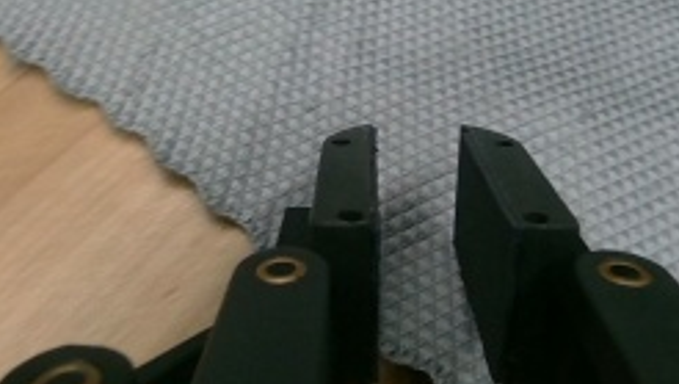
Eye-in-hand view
What's the range from the camera to point [299, 167] in centimetres?
=> About 14.7 centimeters
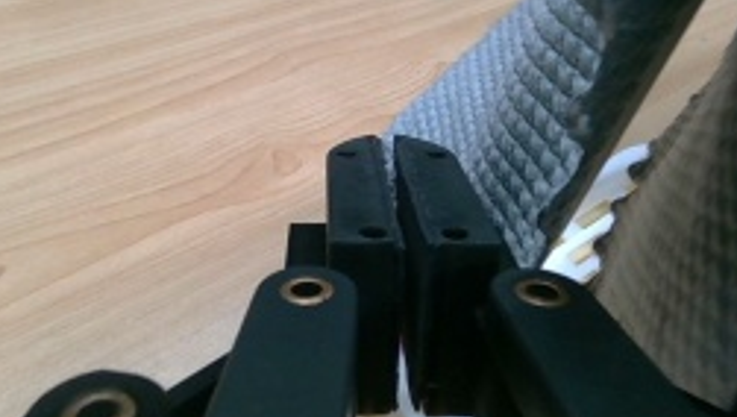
What's the range from the camera to point [157, 198] in centimetres?
=> About 22.6 centimeters
